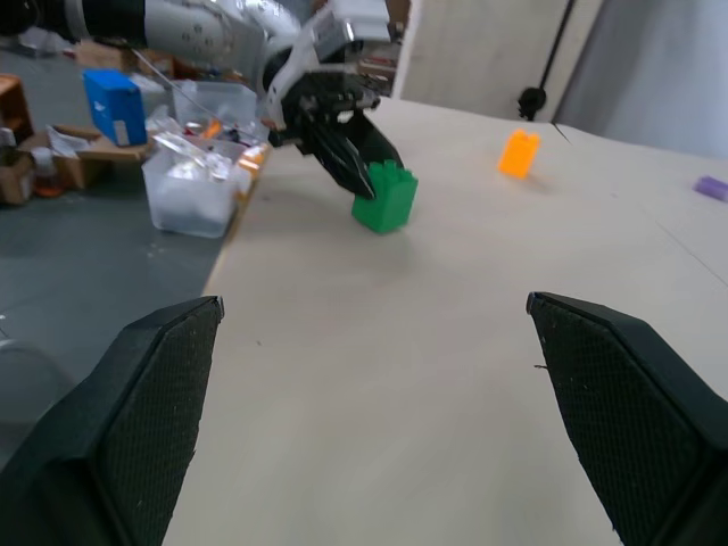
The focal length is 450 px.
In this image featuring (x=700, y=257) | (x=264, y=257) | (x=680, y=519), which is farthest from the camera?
(x=700, y=257)

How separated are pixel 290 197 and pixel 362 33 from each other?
0.424 ft

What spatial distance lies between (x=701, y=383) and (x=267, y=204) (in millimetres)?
306

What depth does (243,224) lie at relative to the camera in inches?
12.24

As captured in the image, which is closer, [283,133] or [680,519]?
[680,519]

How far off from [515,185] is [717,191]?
29.5 cm

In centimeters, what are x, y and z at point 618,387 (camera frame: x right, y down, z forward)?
(4.1, 1.8, 7.0)

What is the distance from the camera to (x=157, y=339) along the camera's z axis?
73 millimetres

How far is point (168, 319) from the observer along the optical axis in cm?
8.0

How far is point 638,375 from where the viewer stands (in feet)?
0.217

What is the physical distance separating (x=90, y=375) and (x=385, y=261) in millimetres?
249

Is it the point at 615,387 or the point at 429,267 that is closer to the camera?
the point at 615,387

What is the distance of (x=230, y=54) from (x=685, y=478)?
1.233ft

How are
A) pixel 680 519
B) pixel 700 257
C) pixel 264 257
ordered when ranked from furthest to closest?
pixel 700 257
pixel 264 257
pixel 680 519

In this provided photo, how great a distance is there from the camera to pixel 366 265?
11.72 inches

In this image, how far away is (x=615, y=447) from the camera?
71 mm

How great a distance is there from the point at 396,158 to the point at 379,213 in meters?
0.071

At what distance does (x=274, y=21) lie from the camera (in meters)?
0.343

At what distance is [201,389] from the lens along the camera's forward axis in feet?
0.294

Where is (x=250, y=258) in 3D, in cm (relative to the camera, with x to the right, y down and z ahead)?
(-6.7, -0.8, 28.4)

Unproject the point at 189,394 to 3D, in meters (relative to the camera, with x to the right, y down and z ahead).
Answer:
(-0.030, 0.022, 0.081)

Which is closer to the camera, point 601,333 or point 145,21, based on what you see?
point 601,333

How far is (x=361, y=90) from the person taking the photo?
0.333 meters
